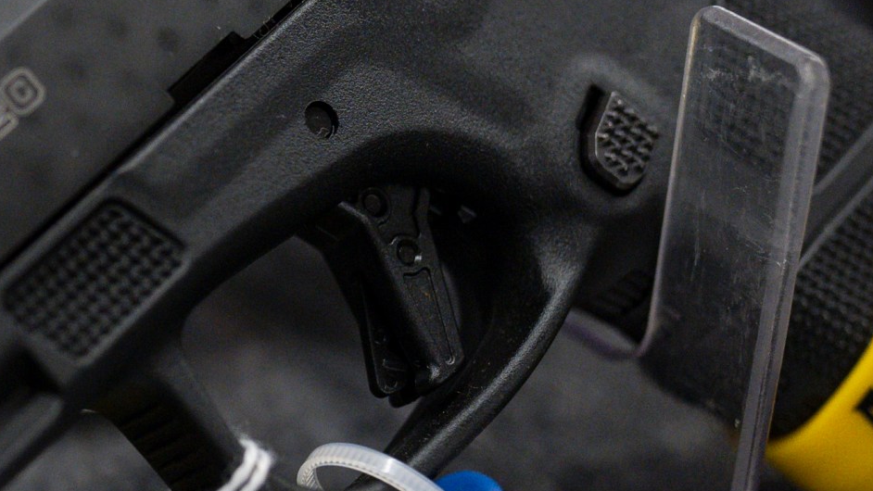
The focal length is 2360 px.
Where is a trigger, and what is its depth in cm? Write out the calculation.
Location: (396, 289)
Opposite edges: (367, 192), (426, 394)
Apparent size = √((426 - 367)² + (394 - 192)²) = 210 px
Actual size ≈ 2.3 cm
Distance = focal length × actual size / apparent size = 2360 × 2.3 / 210 = 25.8 cm
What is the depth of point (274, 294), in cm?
36.6
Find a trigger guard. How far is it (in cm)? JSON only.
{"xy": [434, 420], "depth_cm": 25.3}
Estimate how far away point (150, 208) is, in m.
0.23
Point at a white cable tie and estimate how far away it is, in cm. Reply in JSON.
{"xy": [393, 481], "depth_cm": 24.4}
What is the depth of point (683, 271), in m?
0.27
